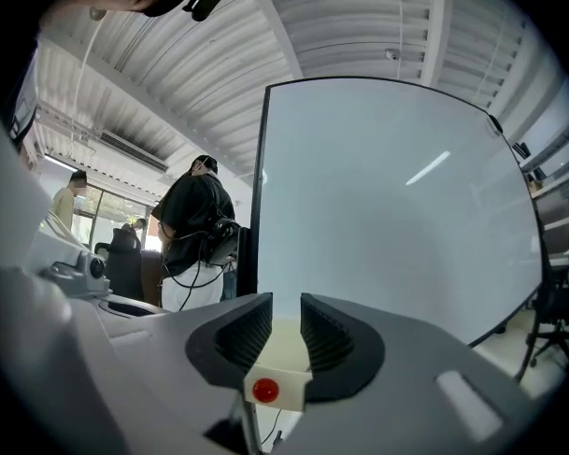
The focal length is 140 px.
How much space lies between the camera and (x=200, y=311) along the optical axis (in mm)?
67

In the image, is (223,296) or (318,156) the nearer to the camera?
(318,156)

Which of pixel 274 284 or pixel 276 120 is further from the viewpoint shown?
pixel 276 120

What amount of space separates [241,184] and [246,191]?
30.3 cm

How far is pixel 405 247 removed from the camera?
0.21 m

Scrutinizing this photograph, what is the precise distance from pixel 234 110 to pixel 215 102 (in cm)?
26.6

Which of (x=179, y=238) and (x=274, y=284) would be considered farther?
(x=179, y=238)

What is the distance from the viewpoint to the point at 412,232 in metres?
0.21

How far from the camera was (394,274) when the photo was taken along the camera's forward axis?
19.6cm

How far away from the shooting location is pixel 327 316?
7.0 cm

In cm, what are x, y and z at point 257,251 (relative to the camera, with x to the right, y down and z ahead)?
(-5.3, 4.7, 27.0)

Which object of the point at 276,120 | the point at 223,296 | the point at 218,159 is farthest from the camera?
the point at 218,159

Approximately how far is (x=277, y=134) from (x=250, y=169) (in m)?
2.69

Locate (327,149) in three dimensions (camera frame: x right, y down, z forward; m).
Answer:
(0.099, -0.180, 0.294)

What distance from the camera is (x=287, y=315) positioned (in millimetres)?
232

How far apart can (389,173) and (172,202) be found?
79.5 centimetres

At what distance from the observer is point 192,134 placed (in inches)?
65.33

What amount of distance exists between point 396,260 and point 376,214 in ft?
0.30

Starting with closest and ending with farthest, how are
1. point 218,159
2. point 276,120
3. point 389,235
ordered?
point 389,235 < point 276,120 < point 218,159

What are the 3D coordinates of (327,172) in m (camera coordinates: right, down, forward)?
(0.091, -0.117, 0.281)

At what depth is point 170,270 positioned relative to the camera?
0.54 metres

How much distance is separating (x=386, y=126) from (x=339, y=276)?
0.40 metres

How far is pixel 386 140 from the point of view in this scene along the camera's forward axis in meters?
0.27
